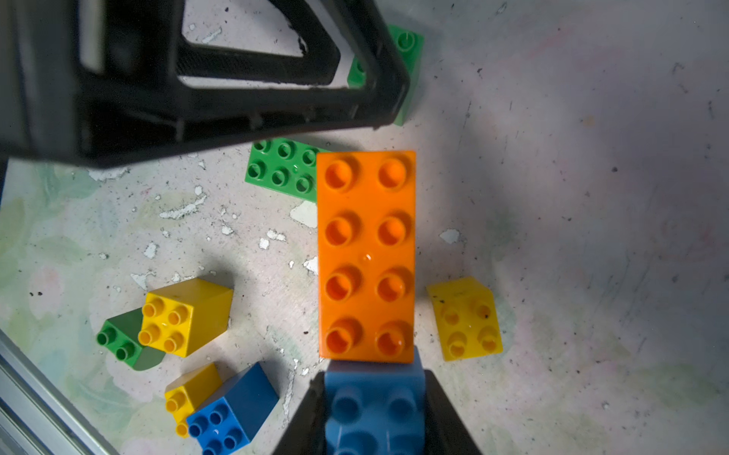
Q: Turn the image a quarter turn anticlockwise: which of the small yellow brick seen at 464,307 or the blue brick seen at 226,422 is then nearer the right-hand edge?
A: the blue brick
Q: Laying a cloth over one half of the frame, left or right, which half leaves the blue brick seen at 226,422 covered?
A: left
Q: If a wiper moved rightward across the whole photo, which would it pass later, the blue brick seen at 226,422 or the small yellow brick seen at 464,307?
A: the small yellow brick
